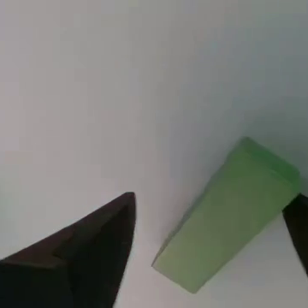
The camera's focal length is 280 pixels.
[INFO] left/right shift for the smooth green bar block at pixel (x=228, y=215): 0.005 metres to the right.
